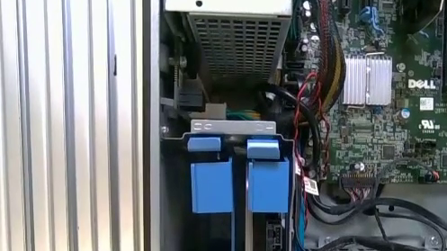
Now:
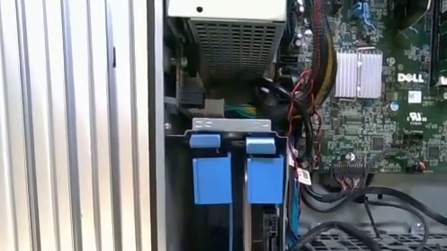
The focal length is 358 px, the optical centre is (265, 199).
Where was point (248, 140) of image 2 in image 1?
[250, 143]
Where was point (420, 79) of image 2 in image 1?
[432, 85]
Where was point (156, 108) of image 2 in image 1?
[150, 108]
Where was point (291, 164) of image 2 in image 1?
[298, 172]
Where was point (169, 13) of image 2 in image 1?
[166, 8]
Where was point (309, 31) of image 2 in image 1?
[316, 37]
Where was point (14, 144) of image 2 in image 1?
[11, 154]
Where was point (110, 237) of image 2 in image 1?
[107, 250]
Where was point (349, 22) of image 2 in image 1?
[357, 27]
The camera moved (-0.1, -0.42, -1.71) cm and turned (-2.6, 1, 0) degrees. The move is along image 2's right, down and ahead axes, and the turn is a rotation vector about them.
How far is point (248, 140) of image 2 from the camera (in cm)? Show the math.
In image 1: (250, 143)
Lens distortion: small
Corrected for the turn = (250, 143) rotated by (2.6, -1, 0) degrees = (244, 126)
Disparity in y = 126 - 140 = -14 px
Pixels from centre = 126 - 199 = -73 px
Depth = (focal length · move down - pixels from centre · move ahead) / disparity = (358 · (-0.42) - (-73) · (-1.71)) / (-14) = (-150.36 - 124.83) / (-14) = -275.19 / (-14) = 19.7 cm
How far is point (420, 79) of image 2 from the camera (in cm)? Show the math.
In image 1: (432, 85)
Lens distortion: small
Corrected for the turn = (432, 85) rotated by (2.6, -1, 0) degrees = (427, 68)
Disparity in y = 68 - 79 = -11 px
Pixels from centre = 68 - 199 = -131 px
Depth = (focal length · move down - pixels from centre · move ahead) / disparity = (358 · (-0.42) - (-131) · (-1.71)) / (-11) = (-150.36 - 224.01) / (-11) = -374.37 / (-11) = 34.0 cm
